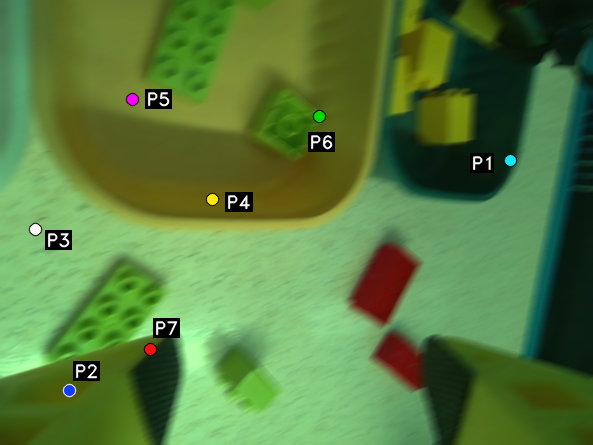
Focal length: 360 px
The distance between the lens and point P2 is 7.0 cm.
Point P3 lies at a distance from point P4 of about 9.1 cm.
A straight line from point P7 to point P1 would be 31.3 cm long.
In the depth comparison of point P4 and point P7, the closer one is point P7.
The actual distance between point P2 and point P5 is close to 16.4 cm.
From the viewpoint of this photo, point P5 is 19.3 cm away.
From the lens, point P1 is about 29.6 cm away.
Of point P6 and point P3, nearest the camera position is point P3.
